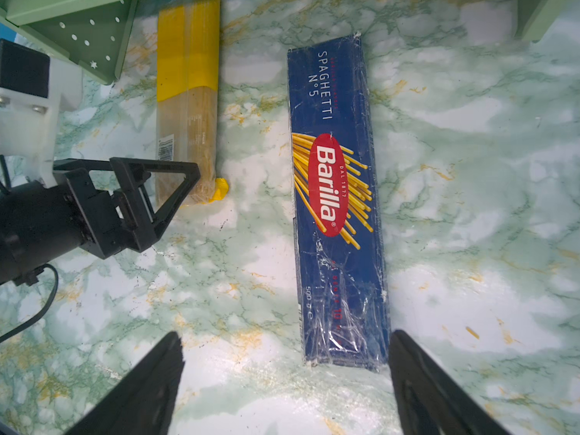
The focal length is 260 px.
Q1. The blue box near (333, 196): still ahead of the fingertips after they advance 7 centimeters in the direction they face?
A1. Yes.

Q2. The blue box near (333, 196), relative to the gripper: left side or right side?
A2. Right.

